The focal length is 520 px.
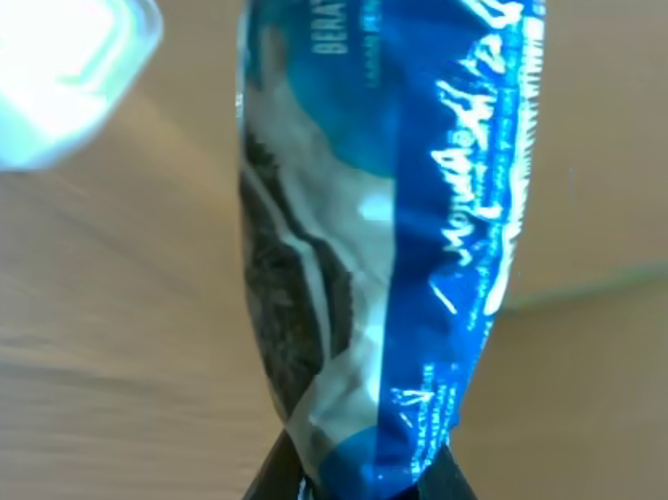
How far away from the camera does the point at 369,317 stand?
0.062 m

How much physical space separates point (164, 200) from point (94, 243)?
0.275 feet

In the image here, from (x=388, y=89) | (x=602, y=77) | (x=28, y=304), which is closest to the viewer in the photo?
(x=388, y=89)

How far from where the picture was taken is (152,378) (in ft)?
1.218

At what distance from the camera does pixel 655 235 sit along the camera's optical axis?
2.182 ft

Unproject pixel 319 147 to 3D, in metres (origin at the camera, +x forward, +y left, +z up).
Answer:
(0.061, 0.002, 0.012)

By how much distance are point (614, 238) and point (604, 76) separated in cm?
28.5

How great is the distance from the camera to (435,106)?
0.188 ft

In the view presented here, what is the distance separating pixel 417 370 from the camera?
62 millimetres

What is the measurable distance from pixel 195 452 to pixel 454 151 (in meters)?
0.378

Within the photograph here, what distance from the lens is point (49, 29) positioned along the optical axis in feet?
0.978

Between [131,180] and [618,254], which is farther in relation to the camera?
[618,254]

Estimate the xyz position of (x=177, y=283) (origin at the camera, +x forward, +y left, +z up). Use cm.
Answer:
(41.9, 12.3, -2.7)

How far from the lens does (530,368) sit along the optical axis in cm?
80.7

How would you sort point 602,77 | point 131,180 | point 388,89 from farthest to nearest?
point 602,77
point 131,180
point 388,89

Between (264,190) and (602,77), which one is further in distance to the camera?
(602,77)

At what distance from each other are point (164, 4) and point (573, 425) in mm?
744

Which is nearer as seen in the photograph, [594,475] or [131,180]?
[131,180]

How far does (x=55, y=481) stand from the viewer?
0.970 feet

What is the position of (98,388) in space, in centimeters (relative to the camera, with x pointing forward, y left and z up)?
(33.5, 14.7, -8.7)

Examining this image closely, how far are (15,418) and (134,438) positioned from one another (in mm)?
78

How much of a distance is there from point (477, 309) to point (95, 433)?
32.4 cm

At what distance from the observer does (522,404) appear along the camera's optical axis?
0.792 metres
